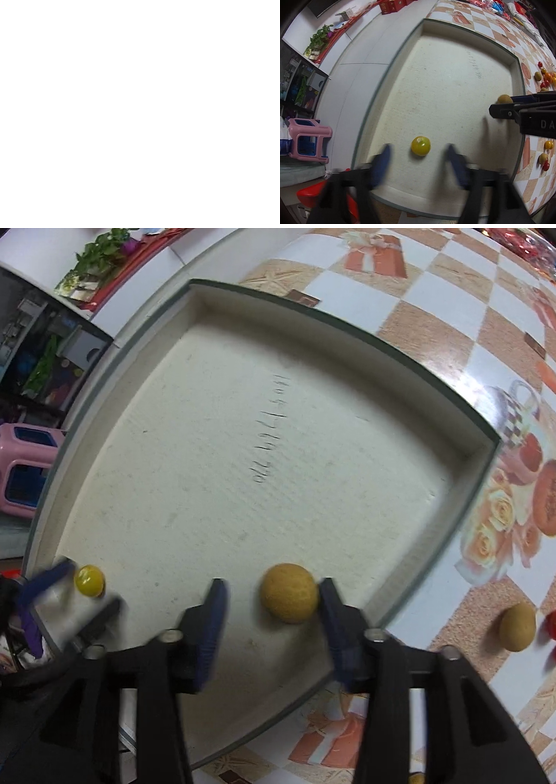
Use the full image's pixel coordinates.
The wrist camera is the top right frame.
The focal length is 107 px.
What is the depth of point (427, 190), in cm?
11.9
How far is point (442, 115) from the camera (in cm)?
13.5
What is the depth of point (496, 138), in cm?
12.6
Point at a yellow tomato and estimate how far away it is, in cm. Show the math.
Position in the image: (420, 146)
Opposite edges: (417, 156), (423, 136)
Size in pixels = sqrt((423 - 417)^2 + (156 - 136)^2) = 21 px
Real size: about 2.3 cm
Depth = focal length * real size / size in pixels = 107 * 2.3 / 21 = 11.7 cm
